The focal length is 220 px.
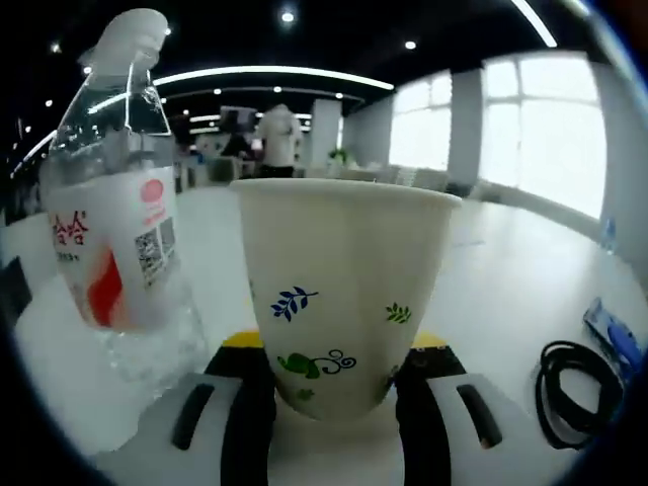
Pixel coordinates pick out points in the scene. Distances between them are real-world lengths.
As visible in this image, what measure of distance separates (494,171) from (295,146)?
2.479m

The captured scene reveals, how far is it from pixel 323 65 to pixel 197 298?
448.9 cm

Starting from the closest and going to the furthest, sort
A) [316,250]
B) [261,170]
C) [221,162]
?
1. [316,250]
2. [221,162]
3. [261,170]

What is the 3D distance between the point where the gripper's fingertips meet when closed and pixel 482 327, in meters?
0.129

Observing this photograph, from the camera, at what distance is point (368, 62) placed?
2935 millimetres

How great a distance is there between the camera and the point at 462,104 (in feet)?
7.244

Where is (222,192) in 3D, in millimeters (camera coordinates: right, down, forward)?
(-368, -149, 638)

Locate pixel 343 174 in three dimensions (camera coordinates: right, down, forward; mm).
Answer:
(161, -931, 3081)

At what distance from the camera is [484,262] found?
0.846 feet

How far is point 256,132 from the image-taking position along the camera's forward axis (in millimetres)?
2134

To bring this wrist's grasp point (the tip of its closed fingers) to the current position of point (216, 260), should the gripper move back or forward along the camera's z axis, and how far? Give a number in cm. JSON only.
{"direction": "forward", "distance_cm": 9.1}

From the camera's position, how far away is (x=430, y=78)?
2705mm

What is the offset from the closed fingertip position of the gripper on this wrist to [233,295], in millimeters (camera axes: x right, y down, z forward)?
(-81, -2, 38)

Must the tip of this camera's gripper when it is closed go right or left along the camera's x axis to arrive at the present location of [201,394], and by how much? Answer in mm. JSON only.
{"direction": "left", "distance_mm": 41}

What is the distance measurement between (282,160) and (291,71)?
2221 mm

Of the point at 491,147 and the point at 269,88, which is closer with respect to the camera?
the point at 491,147

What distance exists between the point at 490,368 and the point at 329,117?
5799mm

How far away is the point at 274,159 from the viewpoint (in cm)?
222.7

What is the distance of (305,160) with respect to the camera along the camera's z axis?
17.638ft

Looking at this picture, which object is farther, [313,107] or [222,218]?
[313,107]

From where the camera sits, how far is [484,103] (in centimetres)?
185.4

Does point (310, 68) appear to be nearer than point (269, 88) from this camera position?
Yes

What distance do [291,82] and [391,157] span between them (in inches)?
113.65

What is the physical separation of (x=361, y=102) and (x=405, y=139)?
241.2 cm

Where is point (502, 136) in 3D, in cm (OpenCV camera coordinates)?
(207.4, -124.0, 178.6)

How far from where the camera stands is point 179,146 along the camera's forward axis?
2368 mm

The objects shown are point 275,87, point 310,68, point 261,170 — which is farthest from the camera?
point 275,87
